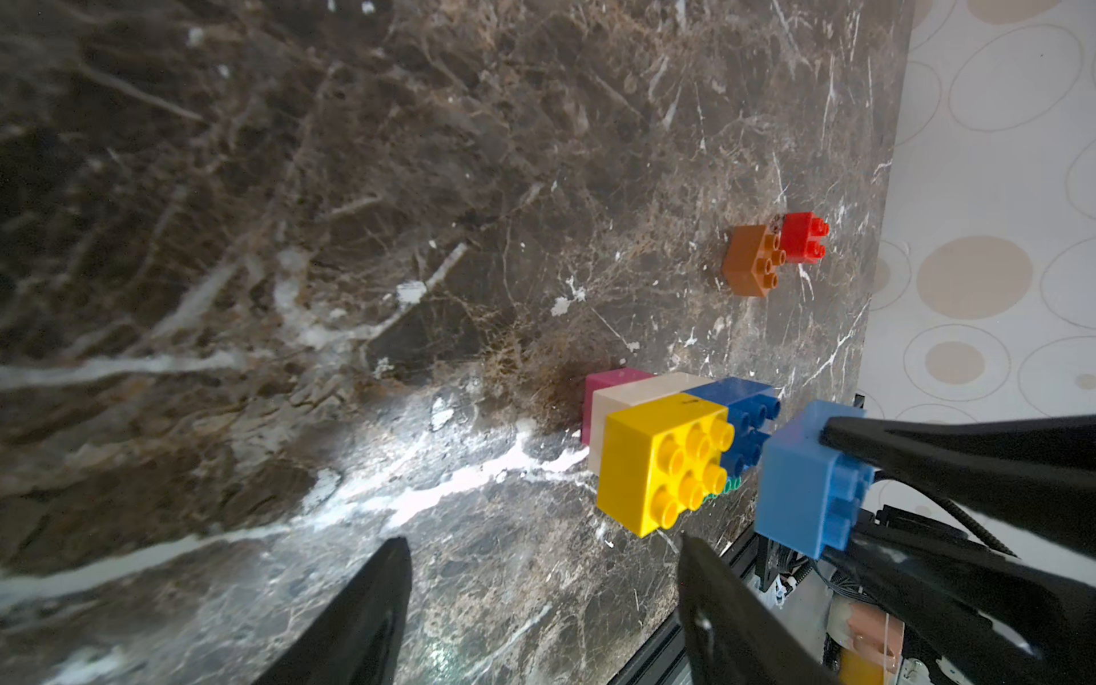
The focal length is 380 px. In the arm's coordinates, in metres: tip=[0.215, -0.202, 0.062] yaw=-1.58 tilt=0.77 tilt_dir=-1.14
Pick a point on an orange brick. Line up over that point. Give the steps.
Orange brick: pixel (751, 261)
Going straight down, the gripper lands at: (444, 475)
Error right in the picture ≈ 0.197 m
Error up in the picture ≈ 0.072 m
Picture right, in the arm's axes = (cos(yaw), sin(yaw)) = (cos(-1.58), sin(-1.58)) = (-0.009, -1.000)
Picture up, in the arm's axes = (-sin(yaw), cos(yaw)) = (1.000, -0.009)
Move = error right × picture right + error up × picture up = 0.197 × (-0.009, -1.000) + 0.072 × (1.000, -0.009) = (0.070, -0.198) m
Target = tip + move = (0.215, -0.202) + (0.070, -0.198) = (0.285, -0.400) m
Length of the move = √(0.070² + (-0.198)²) = 0.210 m
Already lined up (within 0.02 m)? 0.210 ≥ 0.02, so no
